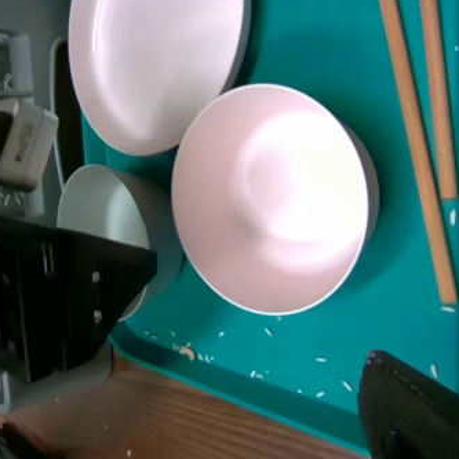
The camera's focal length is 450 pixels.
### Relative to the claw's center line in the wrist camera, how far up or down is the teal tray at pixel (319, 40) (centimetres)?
You need 5.4 cm up.

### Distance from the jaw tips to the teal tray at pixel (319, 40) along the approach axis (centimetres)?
About 19.1 cm, forward only.

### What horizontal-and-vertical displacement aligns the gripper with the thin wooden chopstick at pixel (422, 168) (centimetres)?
Jog 11.7 cm right and 0.0 cm up.

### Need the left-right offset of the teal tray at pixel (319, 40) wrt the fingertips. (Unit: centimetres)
From here, 7.8 cm right.

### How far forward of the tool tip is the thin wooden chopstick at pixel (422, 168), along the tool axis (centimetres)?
13.0 cm along the approach axis.

